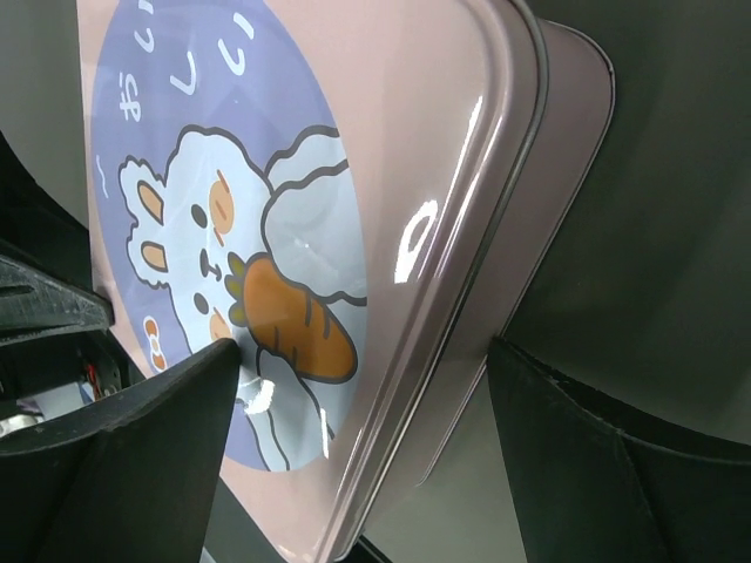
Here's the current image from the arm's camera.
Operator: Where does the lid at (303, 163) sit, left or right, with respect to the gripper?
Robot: left
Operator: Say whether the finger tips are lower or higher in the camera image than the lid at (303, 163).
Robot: lower
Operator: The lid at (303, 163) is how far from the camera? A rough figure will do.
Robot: 10 centimetres
